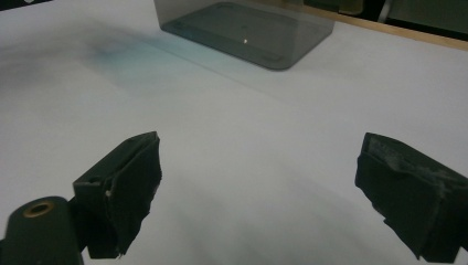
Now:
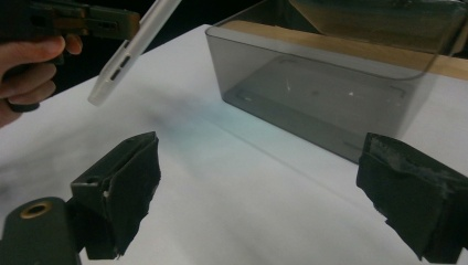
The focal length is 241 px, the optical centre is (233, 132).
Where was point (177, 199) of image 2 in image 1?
[109, 92]
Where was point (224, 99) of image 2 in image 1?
[162, 29]
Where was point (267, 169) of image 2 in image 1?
[196, 73]
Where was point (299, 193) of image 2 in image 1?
[221, 87]
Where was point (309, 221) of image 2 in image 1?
[226, 103]
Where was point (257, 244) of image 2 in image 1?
[179, 117]
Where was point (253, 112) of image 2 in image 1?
[189, 36]
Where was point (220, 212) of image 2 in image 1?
[149, 99]
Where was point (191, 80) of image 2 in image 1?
[134, 15]
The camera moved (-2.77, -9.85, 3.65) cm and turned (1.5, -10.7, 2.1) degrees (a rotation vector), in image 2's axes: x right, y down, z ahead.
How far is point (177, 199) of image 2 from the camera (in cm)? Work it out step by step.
In image 1: (109, 92)
Lens distortion: small
With the camera's turn undone = (109, 92) rotated by (-1.5, 10.7, -2.1) degrees = (161, 105)
Parallax in y = 105 - 199 = -94 px
Pixels from centre = 105 - 132 = -27 px
Depth = (focal length × move down - pixels from centre × move ahead) / parallax = (241 × (-9.85) - (-27) × 3.65) / (-94) = (-2373.85 - (-98.55)) / (-94) = -2275.3 / (-94) = 24.2 cm
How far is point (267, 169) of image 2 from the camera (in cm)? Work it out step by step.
In image 1: (196, 73)
Lens distortion: small
With the camera's turn undone = (196, 73) rotated by (-1.5, 10.7, -2.1) degrees = (239, 81)
Parallax in y = 81 - 169 = -88 px
Pixels from centre = 81 - 132 = -51 px
Depth = (focal length × move down - pixels from centre × move ahead) / parallax = (241 × (-9.85) - (-51) × 3.65) / (-88) = (-2373.85 - (-186.15)) / (-88) = -2187.7 / (-88) = 24.9 cm
